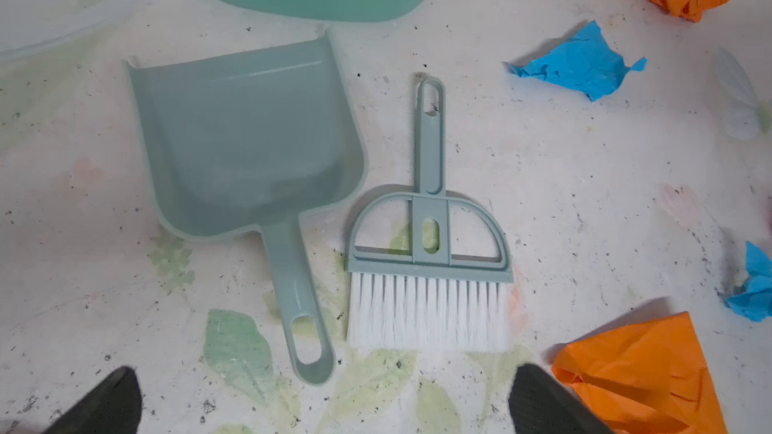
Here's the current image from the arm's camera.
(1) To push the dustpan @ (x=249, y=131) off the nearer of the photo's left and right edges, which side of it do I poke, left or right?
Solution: right
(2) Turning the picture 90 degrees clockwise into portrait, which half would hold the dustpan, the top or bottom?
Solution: top
